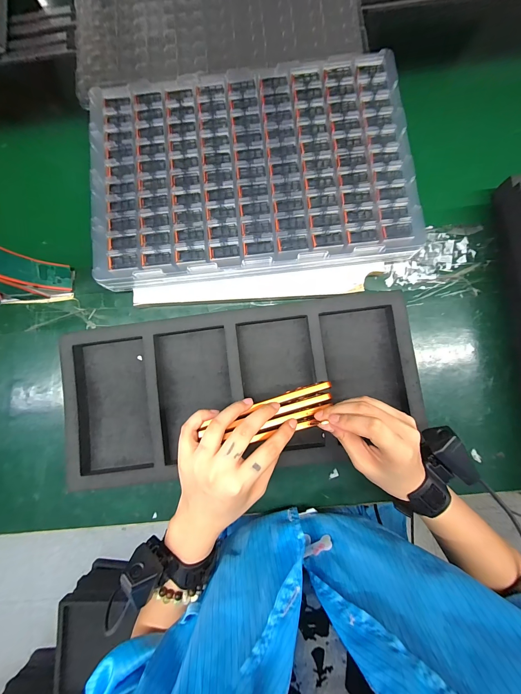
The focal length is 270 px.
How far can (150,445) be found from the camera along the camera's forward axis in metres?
0.369

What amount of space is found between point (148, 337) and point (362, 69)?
1.638ft

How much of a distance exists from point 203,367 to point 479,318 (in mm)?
415

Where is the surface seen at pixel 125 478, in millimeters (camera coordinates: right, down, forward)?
(-179, 174, 350)

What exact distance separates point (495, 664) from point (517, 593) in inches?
6.13

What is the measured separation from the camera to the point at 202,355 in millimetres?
389

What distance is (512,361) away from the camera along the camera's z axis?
0.372 meters

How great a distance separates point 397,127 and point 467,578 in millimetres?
531

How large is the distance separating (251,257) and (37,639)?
1815 millimetres

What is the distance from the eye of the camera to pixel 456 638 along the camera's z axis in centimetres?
19.9

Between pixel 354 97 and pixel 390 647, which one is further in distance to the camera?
pixel 354 97

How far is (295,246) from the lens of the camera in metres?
0.361

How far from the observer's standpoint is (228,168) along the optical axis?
0.376 meters

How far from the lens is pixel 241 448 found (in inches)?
9.76

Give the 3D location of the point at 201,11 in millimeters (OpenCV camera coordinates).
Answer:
(-97, -547, 432)

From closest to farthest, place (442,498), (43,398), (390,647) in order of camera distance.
1. (390,647)
2. (442,498)
3. (43,398)

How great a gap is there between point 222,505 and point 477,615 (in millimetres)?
216

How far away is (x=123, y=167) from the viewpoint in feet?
1.250

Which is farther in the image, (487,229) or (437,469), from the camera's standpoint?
(487,229)

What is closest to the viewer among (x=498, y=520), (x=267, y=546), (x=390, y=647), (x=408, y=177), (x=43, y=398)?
(x=390, y=647)

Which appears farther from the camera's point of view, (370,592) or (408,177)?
(408,177)

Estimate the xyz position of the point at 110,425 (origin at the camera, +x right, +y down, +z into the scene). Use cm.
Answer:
(-21.9, 11.5, 38.7)

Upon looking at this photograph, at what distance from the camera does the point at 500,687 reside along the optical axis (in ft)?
0.561
